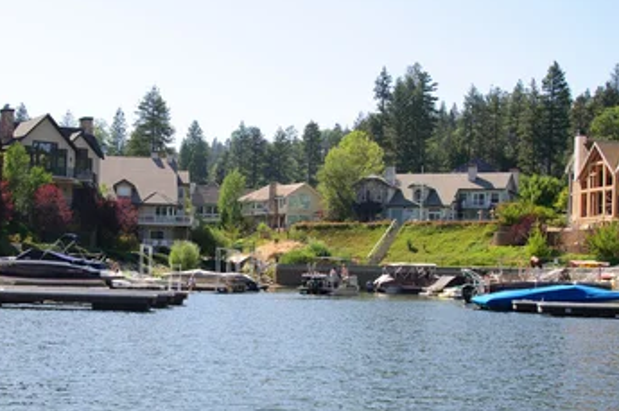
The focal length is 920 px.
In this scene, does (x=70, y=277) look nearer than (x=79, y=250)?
Yes

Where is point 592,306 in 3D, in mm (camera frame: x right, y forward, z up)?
(17433, 57558, -6216)

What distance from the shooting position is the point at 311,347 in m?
33.8

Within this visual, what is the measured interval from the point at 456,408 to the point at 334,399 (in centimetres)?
280

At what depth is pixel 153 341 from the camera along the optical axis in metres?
33.7

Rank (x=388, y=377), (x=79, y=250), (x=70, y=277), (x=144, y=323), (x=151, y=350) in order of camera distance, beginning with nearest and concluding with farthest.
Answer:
1. (x=388, y=377)
2. (x=151, y=350)
3. (x=144, y=323)
4. (x=70, y=277)
5. (x=79, y=250)

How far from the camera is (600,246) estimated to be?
7849 cm

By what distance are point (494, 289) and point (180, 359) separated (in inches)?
1837

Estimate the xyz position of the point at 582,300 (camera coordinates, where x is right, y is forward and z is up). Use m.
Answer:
(17.64, 60.51, -6.19)

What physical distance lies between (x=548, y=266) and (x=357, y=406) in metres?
61.8

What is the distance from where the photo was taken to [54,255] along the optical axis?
6135 cm

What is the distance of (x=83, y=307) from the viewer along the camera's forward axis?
50757mm

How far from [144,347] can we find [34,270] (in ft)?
98.7

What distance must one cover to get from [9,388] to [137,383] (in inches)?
126

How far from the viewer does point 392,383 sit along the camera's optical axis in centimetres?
2464

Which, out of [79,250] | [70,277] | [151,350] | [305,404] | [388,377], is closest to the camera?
[305,404]

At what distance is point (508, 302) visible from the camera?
62.8 m

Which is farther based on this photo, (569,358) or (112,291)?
(112,291)

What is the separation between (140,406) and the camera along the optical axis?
19.5m

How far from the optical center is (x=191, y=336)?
120 feet

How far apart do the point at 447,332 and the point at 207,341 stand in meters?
13.0

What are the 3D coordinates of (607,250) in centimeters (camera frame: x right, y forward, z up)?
(2486, 7844, -380)

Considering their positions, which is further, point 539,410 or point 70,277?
point 70,277
